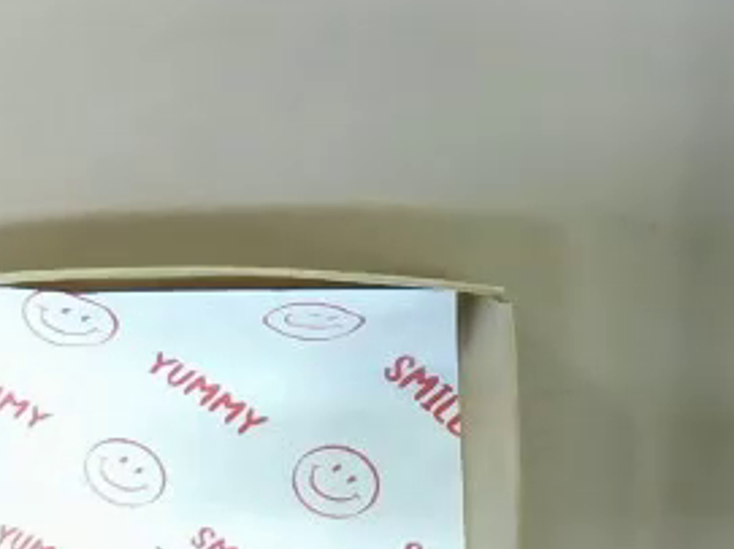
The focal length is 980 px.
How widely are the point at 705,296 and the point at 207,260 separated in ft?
0.306

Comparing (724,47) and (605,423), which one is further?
(605,423)

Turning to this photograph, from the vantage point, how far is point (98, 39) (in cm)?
17.4

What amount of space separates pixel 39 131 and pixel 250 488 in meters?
0.083

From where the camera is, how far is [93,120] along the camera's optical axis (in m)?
0.179

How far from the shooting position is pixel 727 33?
15.7cm

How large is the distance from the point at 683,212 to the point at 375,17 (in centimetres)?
6.4

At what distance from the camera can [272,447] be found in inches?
7.66

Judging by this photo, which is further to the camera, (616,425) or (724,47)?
(616,425)

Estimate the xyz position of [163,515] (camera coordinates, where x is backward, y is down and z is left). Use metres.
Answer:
(-0.203, 0.051, 0.044)

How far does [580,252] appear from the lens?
174 millimetres

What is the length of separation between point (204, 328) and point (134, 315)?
13 mm

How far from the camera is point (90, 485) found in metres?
0.201

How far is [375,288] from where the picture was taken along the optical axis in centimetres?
16.4

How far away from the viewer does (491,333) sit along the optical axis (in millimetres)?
176

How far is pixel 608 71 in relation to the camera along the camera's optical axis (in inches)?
6.42

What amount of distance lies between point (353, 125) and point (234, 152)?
2.3 cm

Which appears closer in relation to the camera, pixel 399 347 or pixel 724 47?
pixel 724 47

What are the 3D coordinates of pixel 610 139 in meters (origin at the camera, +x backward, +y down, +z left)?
(-0.167, -0.024, -0.042)

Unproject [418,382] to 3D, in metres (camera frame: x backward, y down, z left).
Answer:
(-0.185, 0.020, -0.010)

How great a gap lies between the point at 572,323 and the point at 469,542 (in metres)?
0.052
